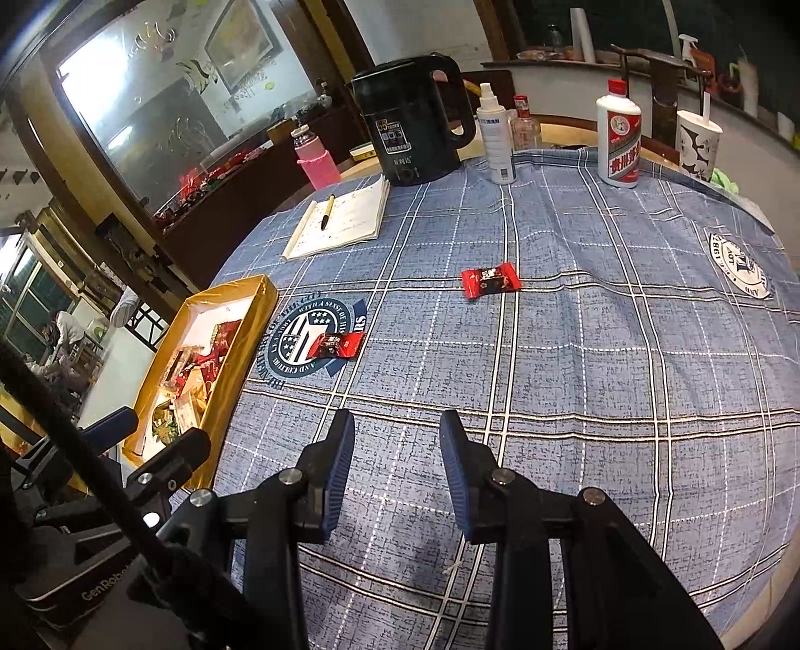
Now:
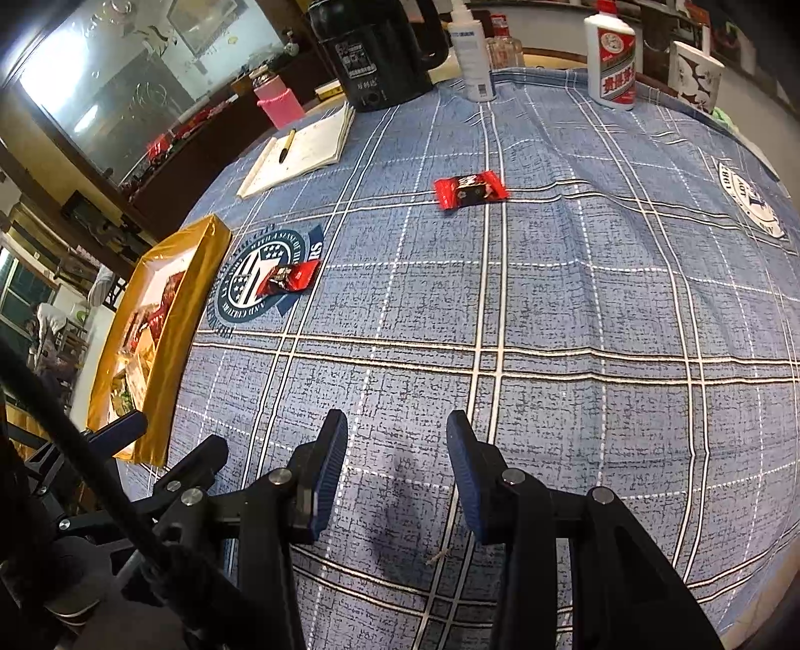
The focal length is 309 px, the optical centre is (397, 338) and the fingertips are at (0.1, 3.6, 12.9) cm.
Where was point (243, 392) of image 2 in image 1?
[295, 437]
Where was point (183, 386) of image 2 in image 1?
[232, 425]
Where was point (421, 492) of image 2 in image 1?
[442, 518]
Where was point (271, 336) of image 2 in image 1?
[321, 393]
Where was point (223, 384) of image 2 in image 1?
[274, 428]
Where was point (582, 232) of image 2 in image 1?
[578, 319]
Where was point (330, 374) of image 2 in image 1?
[373, 428]
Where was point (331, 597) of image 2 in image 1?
[362, 602]
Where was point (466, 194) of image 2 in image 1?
[487, 285]
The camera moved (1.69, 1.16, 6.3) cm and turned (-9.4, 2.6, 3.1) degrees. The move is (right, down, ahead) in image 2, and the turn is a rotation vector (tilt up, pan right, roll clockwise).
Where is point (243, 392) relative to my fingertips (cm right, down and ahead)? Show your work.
In image 1: (295, 437)
Lens distortion: too large to triangulate
Depth by eye ≈ 23.2 cm
Right of the camera ≈ -12.8 cm
Down from the camera ≈ 4.5 cm
From the fingertips = (right, down, depth) - fingertips = (-12.8, 4.5, 23.2) - (0.1, 3.6, 12.9) = (-12.9, 0.9, 10.3) cm
Between the fingers? no
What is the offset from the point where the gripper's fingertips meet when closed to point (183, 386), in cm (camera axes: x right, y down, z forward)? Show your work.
In image 1: (232, 425)
Lens distortion: too large to triangulate
Depth by eye ≈ 26.4 cm
Right of the camera ≈ -22.4 cm
Down from the camera ≈ 5.0 cm
From the fingertips = (right, down, depth) - fingertips = (-22.4, 5.0, 26.4) - (0.1, 3.6, 12.9) = (-22.5, 1.4, 13.5) cm
Between the fingers? no
